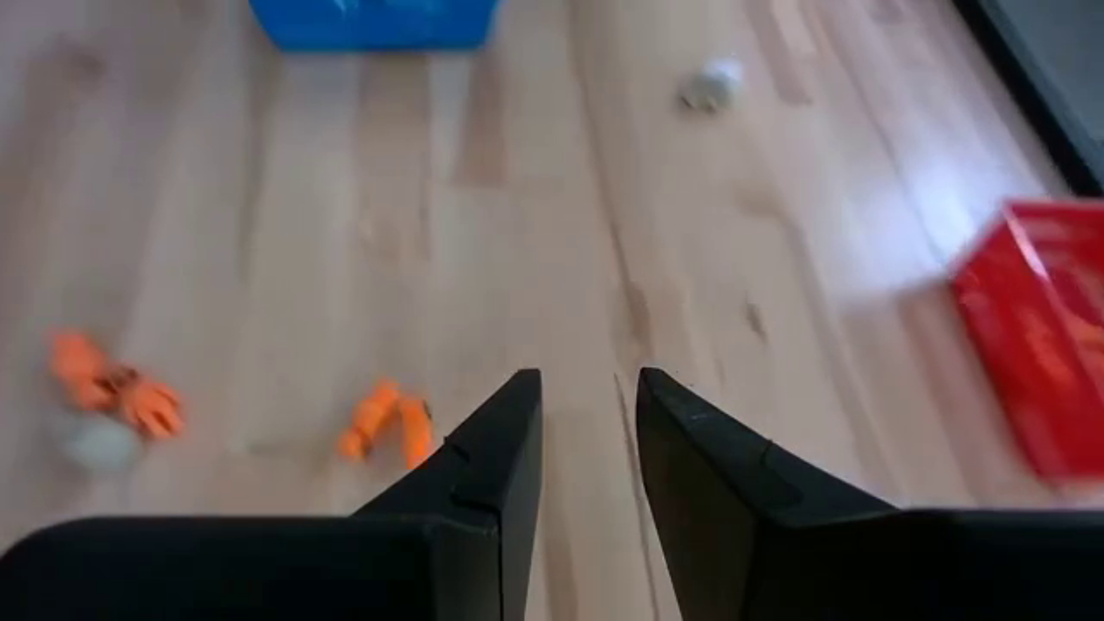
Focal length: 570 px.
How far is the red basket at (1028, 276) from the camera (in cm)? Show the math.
Real span ≈ 13.7 cm
Edges: (1028, 202), (1028, 459)
Apparent span = 459 - 202 = 257 px
Depth = focal length * real span / apparent span = 570 * 13.7 / 257 = 30.4 cm
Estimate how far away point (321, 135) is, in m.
0.312
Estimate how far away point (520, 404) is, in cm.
8.8
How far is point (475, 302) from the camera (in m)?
0.282
